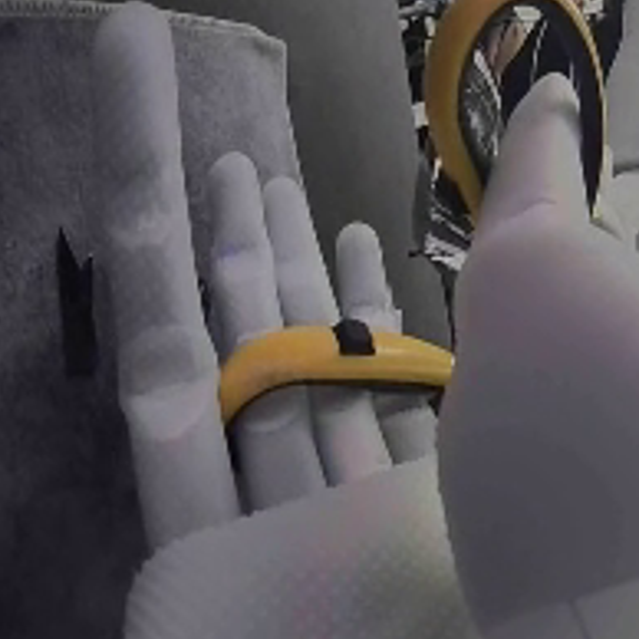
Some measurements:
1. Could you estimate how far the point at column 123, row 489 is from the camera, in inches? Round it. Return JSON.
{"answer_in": 7}
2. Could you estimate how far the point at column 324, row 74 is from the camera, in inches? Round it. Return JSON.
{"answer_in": 15}
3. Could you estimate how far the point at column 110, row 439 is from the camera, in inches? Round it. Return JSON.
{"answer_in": 7}
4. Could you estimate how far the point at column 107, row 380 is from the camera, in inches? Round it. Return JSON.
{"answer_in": 7}
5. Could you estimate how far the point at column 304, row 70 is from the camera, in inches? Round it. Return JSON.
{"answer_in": 14}
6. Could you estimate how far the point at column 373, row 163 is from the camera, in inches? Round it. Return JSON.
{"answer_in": 19}
